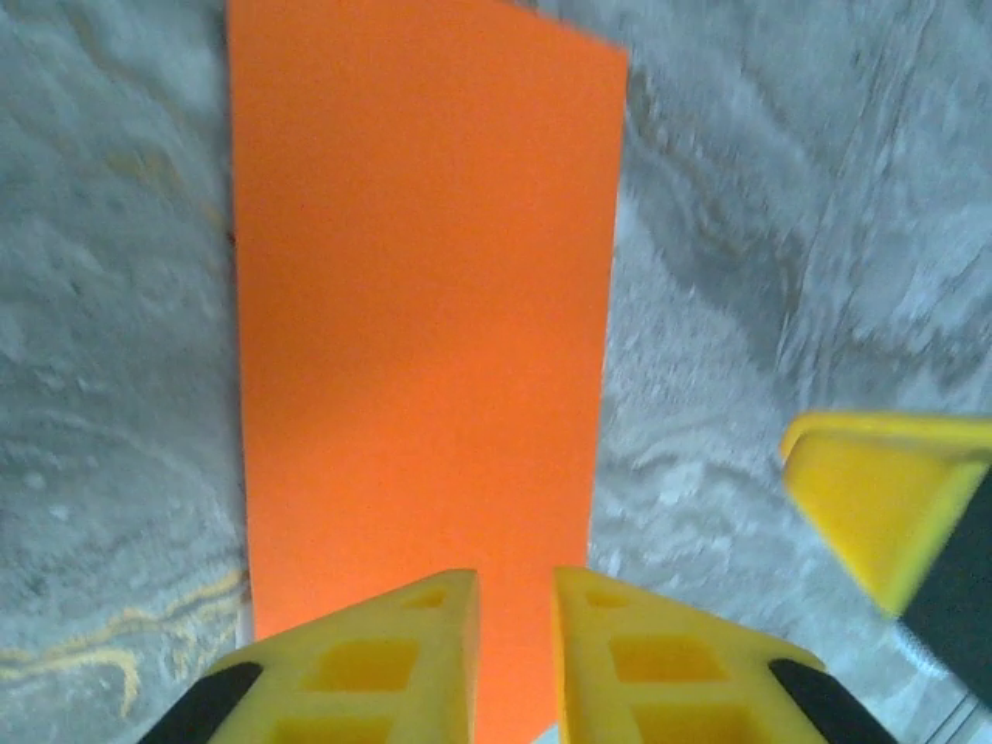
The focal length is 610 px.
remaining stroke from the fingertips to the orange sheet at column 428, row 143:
7 cm
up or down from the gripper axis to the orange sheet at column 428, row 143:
Up
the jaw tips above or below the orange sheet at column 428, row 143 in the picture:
Below
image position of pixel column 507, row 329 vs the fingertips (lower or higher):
Higher
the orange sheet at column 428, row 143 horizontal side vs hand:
Left
